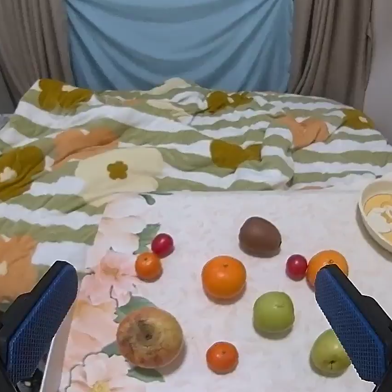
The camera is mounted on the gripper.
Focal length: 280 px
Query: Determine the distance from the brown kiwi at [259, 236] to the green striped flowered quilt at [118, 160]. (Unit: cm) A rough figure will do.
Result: roughly 60 cm
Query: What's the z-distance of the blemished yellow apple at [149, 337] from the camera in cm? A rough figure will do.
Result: roughly 27 cm
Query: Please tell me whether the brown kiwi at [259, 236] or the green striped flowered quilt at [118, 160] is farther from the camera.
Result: the green striped flowered quilt
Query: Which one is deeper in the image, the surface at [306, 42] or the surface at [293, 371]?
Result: the surface at [306, 42]
